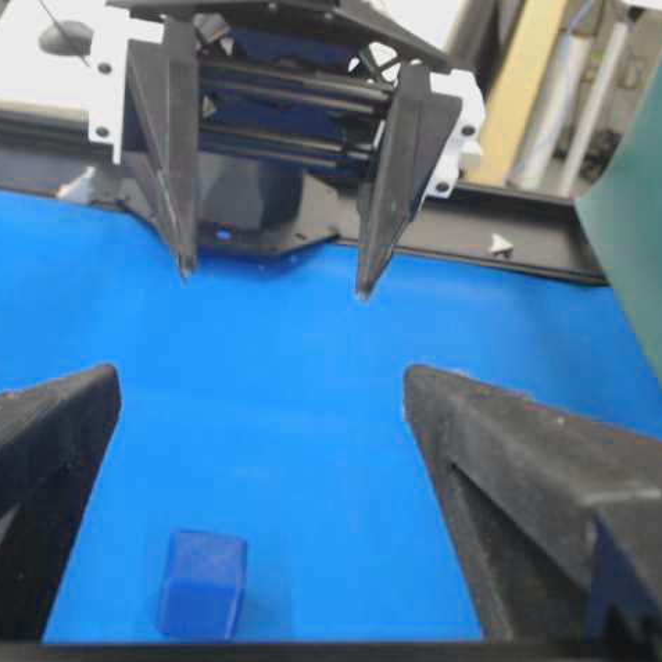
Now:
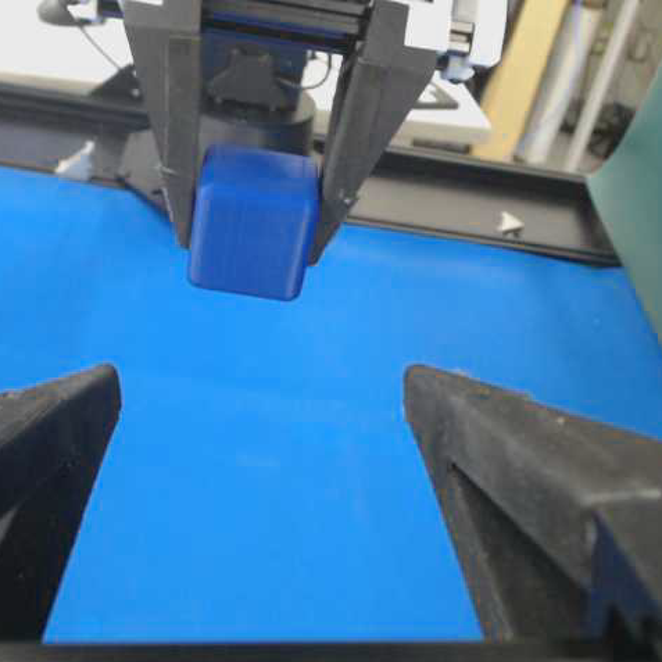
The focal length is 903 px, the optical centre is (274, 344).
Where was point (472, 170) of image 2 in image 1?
[462, 193]
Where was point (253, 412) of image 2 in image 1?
[249, 427]
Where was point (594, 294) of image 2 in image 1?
[583, 313]
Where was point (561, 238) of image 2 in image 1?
[550, 259]
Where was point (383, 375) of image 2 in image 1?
[377, 391]
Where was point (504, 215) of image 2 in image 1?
[494, 237]
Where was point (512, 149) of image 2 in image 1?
[505, 173]
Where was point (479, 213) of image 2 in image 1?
[469, 234]
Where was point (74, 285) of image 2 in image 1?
[75, 304]
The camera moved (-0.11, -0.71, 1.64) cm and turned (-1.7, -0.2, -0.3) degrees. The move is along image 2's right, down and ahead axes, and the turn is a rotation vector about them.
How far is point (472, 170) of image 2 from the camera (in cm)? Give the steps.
In image 1: (462, 193)
Lens distortion: small
Corrected for the turn = (462, 193) rotated by (1.7, 0.2, 0.3) degrees = (467, 166)
Parallax in x = 467 − 472 = -5 px, too small to triangulate
Estimated depth ≈ 92.2 cm
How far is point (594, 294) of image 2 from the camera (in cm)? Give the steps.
In image 1: (583, 313)
Lens distortion: small
Corrected for the turn = (583, 313) rotated by (1.7, 0.2, 0.3) degrees = (587, 288)
Parallax in x = 587 − 594 = -7 px, too small to triangulate
Estimated depth ≈ 77.9 cm
